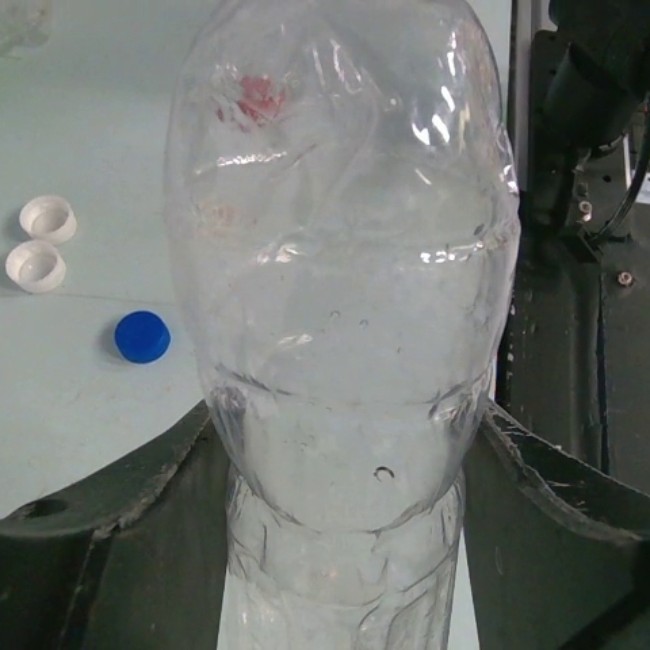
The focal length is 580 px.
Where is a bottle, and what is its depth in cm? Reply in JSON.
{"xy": [344, 190], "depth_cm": 7.9}
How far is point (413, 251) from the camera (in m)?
0.080
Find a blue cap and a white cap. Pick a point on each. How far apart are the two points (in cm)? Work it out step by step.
Blue cap: pixel (141, 331), depth ≈ 34.4 cm
White cap: pixel (34, 264), depth ≈ 36.3 cm
Difference in the image plane ≈ 8.5 cm
Depth difference = 36.3 - 34.4 = 1.9 cm
Distance = sqrt(difference in the image plane^2 + depth difference^2) = sqrt(8.5^2 + 1.9^2) = 8.7 cm
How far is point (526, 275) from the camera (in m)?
0.390
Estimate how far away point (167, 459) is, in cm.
9.4
